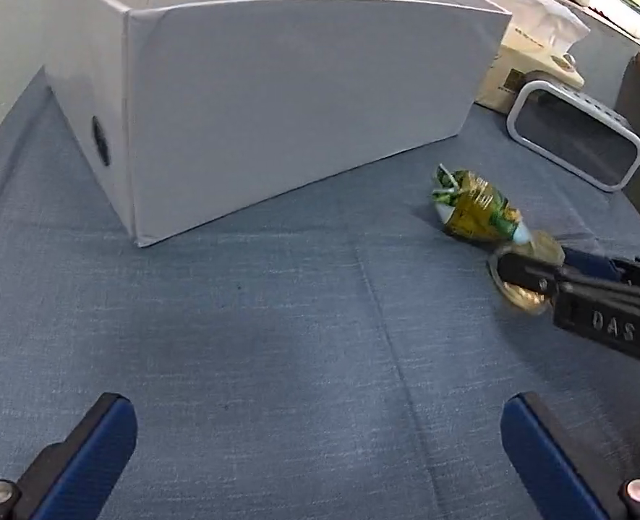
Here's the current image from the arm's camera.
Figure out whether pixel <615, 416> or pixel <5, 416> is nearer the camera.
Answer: pixel <5, 416>
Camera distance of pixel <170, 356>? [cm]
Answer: 18
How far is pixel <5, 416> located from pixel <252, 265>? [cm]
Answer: 14
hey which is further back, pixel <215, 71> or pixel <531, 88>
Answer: pixel <531, 88>
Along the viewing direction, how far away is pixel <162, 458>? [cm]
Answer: 15
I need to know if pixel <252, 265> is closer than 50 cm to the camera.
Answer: Yes
